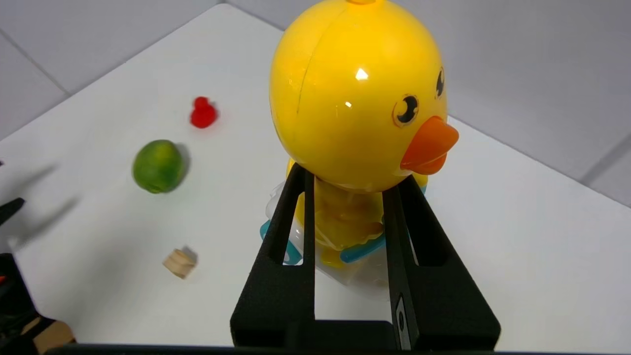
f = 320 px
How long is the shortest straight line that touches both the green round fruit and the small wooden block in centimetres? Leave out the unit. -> 9.6
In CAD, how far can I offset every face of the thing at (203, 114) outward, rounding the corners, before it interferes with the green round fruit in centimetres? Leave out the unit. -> 7.3
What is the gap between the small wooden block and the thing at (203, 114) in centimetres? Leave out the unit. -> 22.6
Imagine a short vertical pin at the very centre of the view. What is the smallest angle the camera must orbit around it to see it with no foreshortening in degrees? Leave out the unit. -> 57
